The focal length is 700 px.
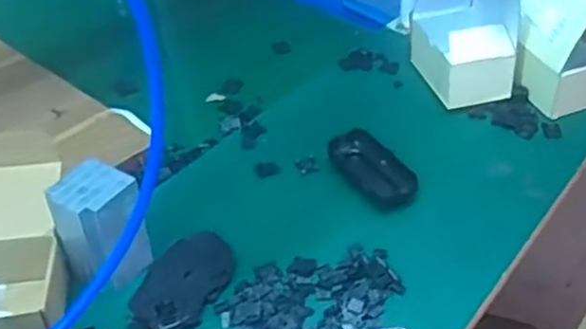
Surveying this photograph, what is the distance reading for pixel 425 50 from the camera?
859mm

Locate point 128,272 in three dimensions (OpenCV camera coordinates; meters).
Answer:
(-0.144, 0.097, 0.660)

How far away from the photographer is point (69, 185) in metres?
0.602

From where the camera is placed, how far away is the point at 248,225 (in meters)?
0.703

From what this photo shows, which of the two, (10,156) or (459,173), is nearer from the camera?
(10,156)

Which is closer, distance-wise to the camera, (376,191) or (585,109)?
(376,191)

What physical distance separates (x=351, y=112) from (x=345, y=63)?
0.113m

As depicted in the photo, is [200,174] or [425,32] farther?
[425,32]

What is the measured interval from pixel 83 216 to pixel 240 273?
0.149 meters

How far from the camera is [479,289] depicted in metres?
0.641

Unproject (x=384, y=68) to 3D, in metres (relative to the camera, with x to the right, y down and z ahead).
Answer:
(0.121, -0.125, 0.905)

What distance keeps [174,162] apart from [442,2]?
39.6 cm

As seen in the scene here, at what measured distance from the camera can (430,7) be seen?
0.898 m

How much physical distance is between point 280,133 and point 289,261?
0.643 feet

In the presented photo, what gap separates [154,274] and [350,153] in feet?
0.781

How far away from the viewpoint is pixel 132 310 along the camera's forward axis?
62.7cm

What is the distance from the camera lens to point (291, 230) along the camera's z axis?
69.6 centimetres

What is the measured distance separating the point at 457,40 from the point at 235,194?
30.5 centimetres

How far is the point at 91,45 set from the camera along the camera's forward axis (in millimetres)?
1411

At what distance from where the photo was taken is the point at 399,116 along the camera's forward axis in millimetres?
817

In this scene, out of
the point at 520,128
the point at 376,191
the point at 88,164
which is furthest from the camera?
the point at 520,128

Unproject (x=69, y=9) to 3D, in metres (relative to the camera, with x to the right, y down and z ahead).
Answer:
(-0.405, -0.288, 1.374)

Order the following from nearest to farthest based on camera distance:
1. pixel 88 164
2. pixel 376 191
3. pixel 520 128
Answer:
pixel 88 164, pixel 376 191, pixel 520 128
